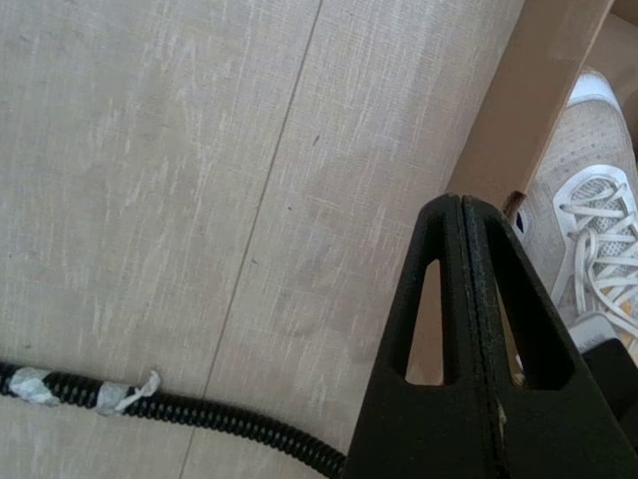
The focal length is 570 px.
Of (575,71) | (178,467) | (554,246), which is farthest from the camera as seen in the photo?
(178,467)

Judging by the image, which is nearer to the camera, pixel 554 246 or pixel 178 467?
pixel 554 246

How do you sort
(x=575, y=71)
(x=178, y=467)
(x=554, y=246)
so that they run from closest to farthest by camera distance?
(x=575, y=71)
(x=554, y=246)
(x=178, y=467)

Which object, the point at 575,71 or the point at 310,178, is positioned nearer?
the point at 575,71

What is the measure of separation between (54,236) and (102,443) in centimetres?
17.8

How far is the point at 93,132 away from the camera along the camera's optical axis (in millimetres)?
415

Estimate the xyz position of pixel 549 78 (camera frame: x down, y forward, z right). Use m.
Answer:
(-0.090, 0.303, 0.129)

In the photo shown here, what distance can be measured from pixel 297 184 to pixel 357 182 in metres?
0.044

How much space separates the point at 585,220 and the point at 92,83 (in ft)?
1.116

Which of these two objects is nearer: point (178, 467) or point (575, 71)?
point (575, 71)

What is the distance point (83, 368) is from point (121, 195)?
0.145 m

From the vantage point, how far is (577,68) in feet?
0.905

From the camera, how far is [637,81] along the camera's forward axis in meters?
0.382

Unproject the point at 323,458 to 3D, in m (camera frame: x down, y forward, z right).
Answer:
(0.167, 0.440, 0.004)

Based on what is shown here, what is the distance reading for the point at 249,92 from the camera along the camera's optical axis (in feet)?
1.322

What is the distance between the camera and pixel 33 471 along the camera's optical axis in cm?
50.3

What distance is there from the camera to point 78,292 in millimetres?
454

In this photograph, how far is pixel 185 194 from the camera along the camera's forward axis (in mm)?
429

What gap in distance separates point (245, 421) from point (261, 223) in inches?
6.34

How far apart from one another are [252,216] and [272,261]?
3.8 centimetres

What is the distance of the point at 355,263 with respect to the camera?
17.49 inches

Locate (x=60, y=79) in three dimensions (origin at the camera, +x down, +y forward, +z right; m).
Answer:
(-0.105, 0.403, -0.167)

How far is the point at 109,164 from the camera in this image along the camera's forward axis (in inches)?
16.62
